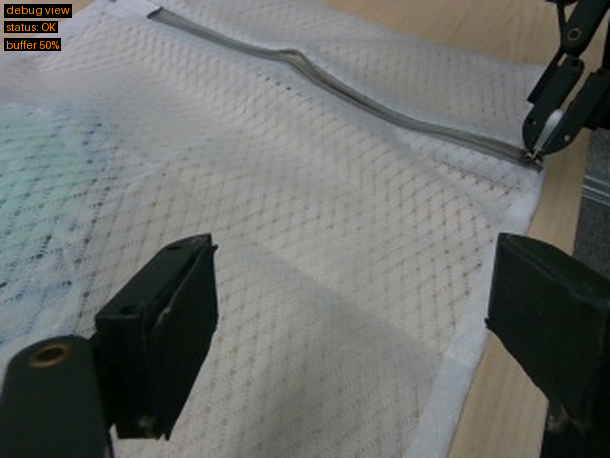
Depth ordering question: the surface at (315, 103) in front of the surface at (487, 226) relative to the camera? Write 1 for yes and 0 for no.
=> 0
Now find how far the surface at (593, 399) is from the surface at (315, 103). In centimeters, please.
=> 20 centimetres.
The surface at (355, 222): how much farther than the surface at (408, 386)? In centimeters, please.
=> 4 centimetres.
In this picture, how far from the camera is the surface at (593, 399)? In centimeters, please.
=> 6 centimetres.
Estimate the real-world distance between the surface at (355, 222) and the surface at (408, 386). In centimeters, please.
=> 7 centimetres.
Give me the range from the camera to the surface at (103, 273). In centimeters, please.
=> 16 centimetres.
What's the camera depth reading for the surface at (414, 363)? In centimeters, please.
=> 15 centimetres.
